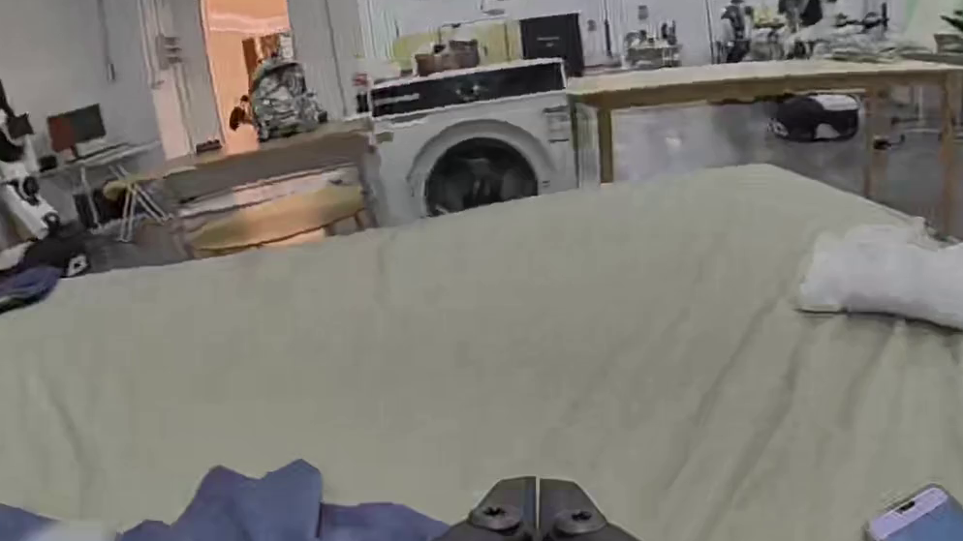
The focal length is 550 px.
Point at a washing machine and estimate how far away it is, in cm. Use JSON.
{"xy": [480, 135], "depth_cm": 162.0}
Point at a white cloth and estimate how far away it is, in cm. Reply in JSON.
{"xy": [874, 270], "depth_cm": 56.2}
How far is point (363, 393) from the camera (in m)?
0.549
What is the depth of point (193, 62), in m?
5.701
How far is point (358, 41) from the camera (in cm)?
603.8
